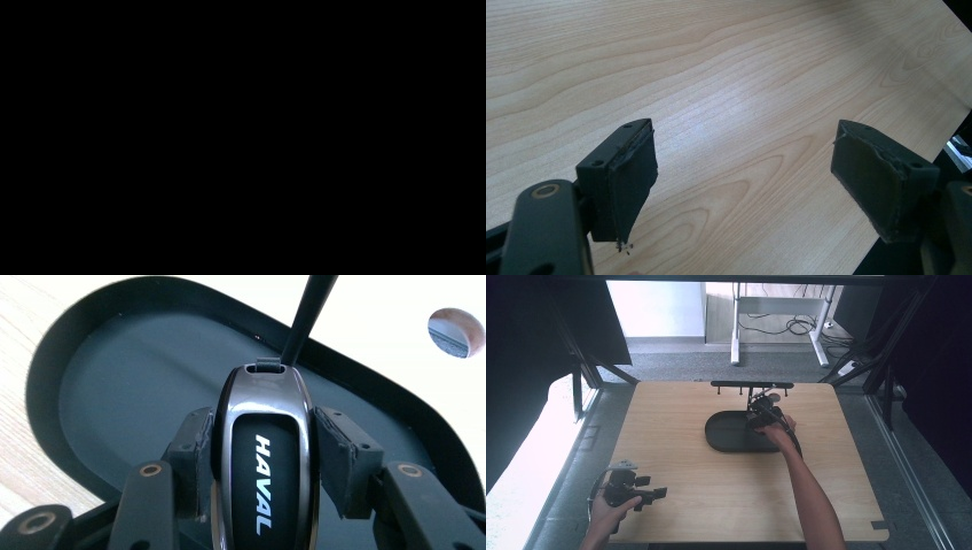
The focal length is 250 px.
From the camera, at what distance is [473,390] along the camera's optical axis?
200mm

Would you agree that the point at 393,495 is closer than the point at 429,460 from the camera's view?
Yes

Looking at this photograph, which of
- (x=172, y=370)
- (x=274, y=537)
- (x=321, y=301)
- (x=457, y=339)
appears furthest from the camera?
(x=457, y=339)

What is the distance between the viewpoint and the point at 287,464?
0.088 meters

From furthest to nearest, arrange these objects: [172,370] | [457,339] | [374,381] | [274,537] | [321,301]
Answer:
[457,339] > [172,370] > [374,381] > [321,301] > [274,537]

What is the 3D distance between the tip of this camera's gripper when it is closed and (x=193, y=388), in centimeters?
9.5

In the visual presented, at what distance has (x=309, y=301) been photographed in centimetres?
12.6

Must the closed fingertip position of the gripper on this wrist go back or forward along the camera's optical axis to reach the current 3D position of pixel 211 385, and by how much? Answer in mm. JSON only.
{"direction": "forward", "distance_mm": 80}

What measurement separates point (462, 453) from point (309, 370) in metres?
0.111

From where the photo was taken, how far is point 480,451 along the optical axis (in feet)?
0.611

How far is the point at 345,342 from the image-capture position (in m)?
0.206

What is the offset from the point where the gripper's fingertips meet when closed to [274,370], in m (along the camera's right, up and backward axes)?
(0.006, 0.028, -0.004)

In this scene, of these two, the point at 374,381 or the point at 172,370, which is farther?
the point at 172,370

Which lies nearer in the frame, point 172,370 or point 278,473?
point 278,473

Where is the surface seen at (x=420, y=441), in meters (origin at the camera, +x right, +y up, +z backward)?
(0.132, -0.021, -0.182)

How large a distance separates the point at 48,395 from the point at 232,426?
0.158 meters

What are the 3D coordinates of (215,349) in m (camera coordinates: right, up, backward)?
(-0.022, 0.051, -0.200)

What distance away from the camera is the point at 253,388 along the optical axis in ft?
0.329

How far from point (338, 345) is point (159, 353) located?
0.147 meters

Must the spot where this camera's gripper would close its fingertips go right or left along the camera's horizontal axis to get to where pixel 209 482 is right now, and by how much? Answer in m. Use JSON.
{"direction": "left", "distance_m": 0.021}

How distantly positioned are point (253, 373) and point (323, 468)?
5.0 centimetres

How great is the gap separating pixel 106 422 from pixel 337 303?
0.212 meters

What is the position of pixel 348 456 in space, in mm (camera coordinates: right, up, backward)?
(31, -13, -72)

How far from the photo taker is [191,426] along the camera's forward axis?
8.7cm

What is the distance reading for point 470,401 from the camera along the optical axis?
19.7 cm

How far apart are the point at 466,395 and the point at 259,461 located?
208 millimetres

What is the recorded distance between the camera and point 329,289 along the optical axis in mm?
117
